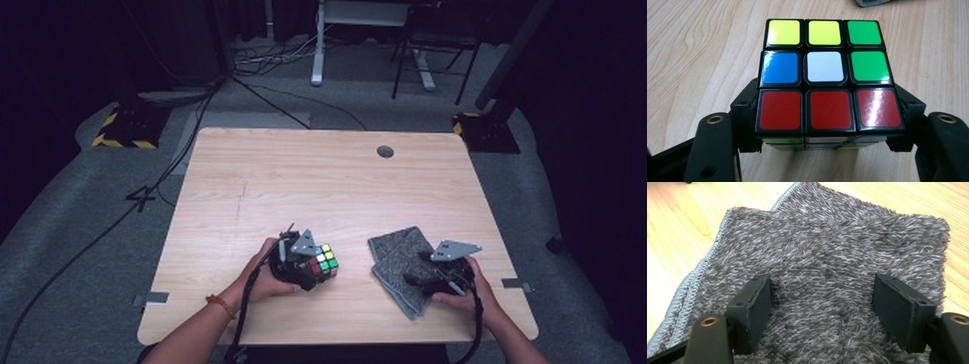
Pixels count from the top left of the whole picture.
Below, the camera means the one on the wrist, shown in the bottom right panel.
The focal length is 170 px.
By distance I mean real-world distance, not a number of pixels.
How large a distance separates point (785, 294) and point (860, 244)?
60mm

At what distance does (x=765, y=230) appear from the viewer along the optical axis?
0.388 feet

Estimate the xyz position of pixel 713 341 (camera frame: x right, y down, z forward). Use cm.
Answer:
(-2.9, 2.1, 5.0)

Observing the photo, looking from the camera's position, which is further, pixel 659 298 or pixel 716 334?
pixel 659 298

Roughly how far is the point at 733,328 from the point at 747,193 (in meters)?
0.144

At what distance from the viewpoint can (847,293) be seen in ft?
0.310

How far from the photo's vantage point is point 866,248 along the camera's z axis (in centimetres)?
10.9

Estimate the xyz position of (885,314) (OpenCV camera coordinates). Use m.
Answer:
(0.039, 0.021, 0.083)

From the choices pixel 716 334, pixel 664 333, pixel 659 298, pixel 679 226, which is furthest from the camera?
pixel 679 226

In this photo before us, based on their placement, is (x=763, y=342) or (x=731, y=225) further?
(x=731, y=225)

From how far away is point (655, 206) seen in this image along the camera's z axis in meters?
0.148

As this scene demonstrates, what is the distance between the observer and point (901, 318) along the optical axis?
71 millimetres

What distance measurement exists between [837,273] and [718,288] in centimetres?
7.0

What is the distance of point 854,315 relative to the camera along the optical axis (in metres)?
0.090

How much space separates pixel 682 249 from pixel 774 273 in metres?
0.085

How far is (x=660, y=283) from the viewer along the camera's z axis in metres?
0.113

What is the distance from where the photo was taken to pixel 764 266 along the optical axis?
100 millimetres
